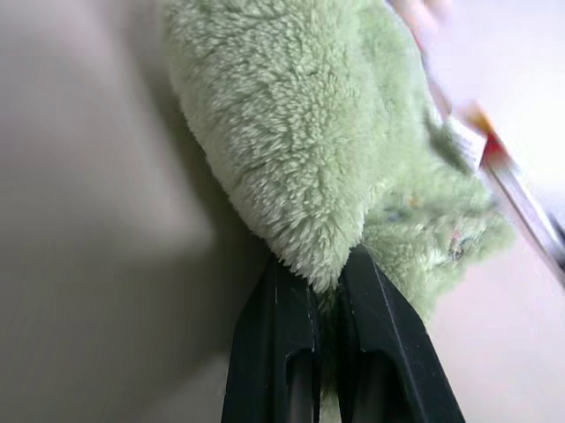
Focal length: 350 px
The point at x=403, y=242 lies at roughly 96 mm from the camera.
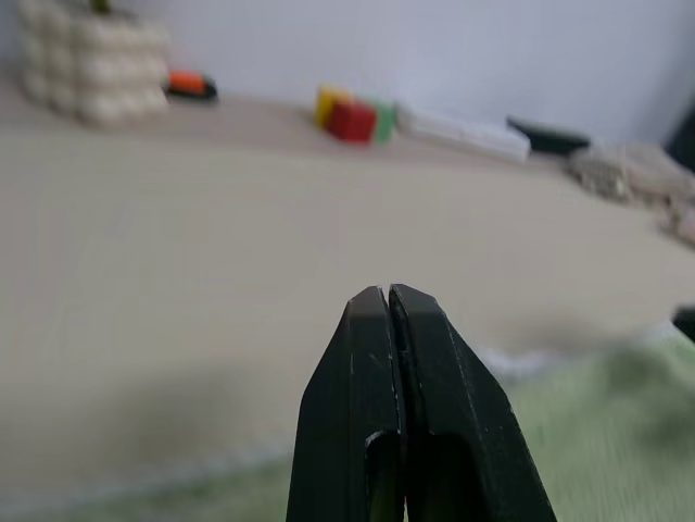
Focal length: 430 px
The point at x=573, y=464 lies at roughly 159 mm from the camera.
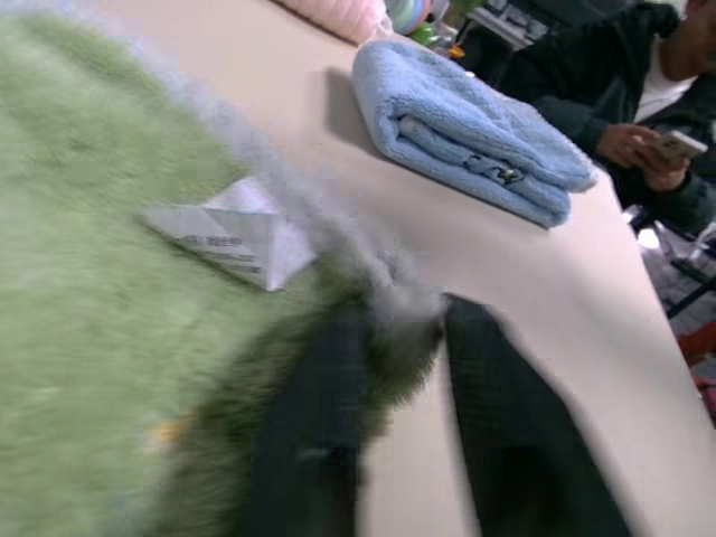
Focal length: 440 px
The point at x=216, y=377 lies at roughly 85 mm from the camera.
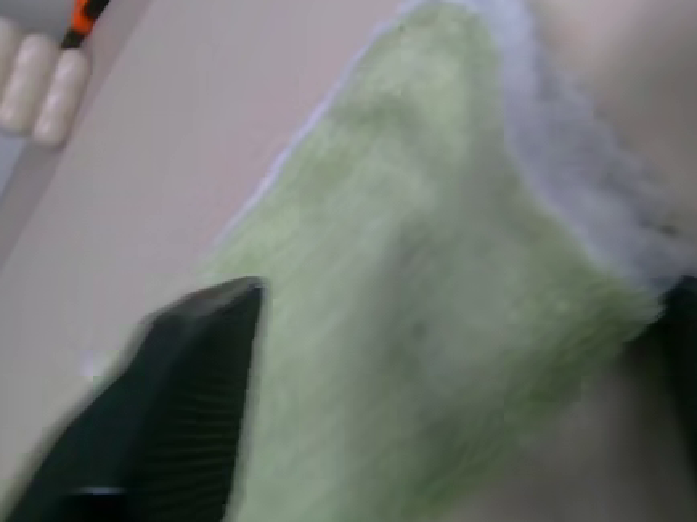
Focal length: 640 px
The point at x=416, y=394 lies at roughly 114 mm from the camera.
